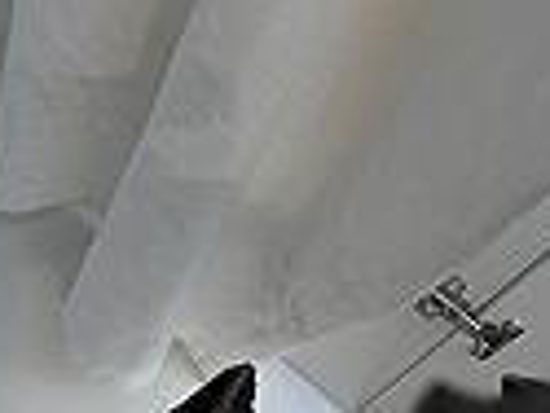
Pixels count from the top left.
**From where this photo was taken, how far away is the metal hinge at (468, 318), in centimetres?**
35.3

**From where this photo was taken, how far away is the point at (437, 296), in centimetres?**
35.6

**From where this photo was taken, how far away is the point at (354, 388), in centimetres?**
44.0

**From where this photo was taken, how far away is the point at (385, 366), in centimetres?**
41.1

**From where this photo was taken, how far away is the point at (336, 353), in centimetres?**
43.2

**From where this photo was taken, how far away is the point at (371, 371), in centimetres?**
42.1

